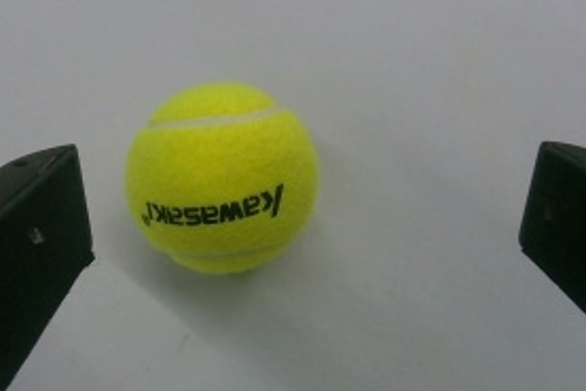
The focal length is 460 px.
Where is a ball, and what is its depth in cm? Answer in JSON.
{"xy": [221, 178], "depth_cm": 13.2}
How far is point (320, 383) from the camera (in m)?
0.159
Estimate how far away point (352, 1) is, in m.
0.268
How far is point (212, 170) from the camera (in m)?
0.132
